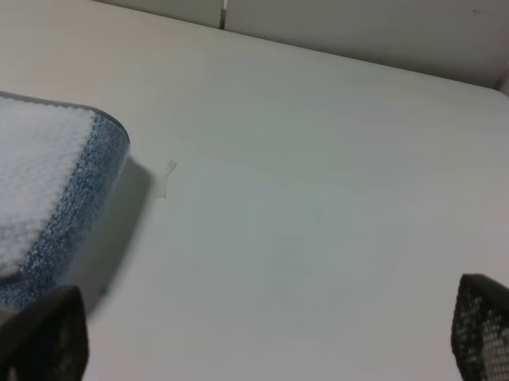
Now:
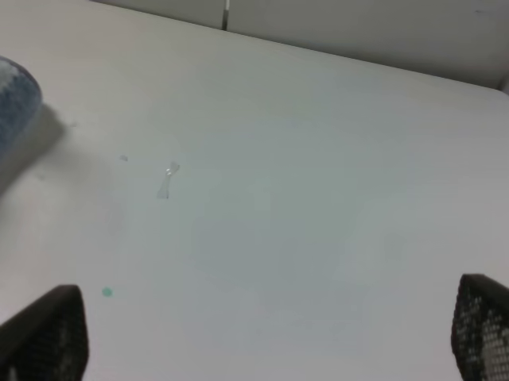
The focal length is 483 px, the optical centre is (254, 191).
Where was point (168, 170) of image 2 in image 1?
[165, 168]
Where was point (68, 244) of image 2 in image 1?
hidden
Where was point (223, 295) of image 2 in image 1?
[220, 294]
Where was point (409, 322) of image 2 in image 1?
[408, 321]
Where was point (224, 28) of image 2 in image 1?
[222, 27]
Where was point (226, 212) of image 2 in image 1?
[224, 211]
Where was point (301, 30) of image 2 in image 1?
[299, 30]
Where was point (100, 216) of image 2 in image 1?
hidden
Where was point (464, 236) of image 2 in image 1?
[463, 236]
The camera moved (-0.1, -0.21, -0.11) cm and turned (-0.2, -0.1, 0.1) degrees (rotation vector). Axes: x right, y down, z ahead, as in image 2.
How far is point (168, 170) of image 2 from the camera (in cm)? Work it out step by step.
In image 1: (165, 168)
Lens distortion: small
Without the rotation = (165, 168) rotated by (0.2, 0.1, -0.1) degrees = (166, 166)
Parallax in y = 166 - 170 = -4 px, too small to triangulate
Depth ~ 39.2 cm
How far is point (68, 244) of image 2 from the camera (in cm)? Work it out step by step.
In image 1: hidden, so can't triangulate
Depth ~ 32.6 cm
